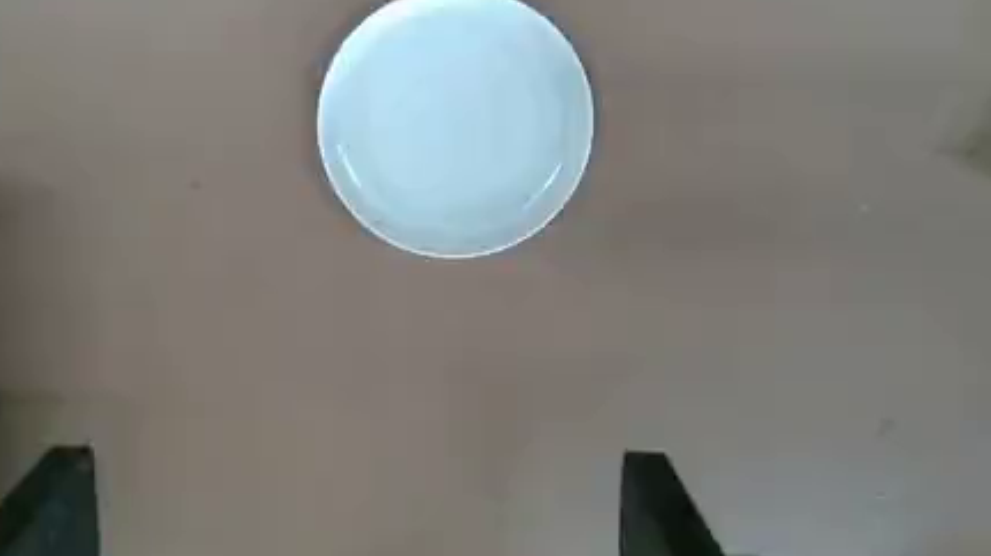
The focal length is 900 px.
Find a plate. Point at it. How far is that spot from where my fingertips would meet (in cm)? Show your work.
Where the fingertips would meet: pixel (363, 465), depth ≈ 15.6 cm
Plate: pixel (456, 118), depth ≈ 60.6 cm
Ahead = object depth - fingertip depth = 60.6 - 15.6 = 45.0 cm
Right of the fingertips ≈ 3.9 cm
Down from the fingertips ≈ -9.0 cm
Distance = √(ahead² + right² + down²) = √(45.0² + 3.9² + (-9.0)²) = 46.1 cm
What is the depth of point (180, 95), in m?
0.612
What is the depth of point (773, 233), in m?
0.634
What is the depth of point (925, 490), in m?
0.678
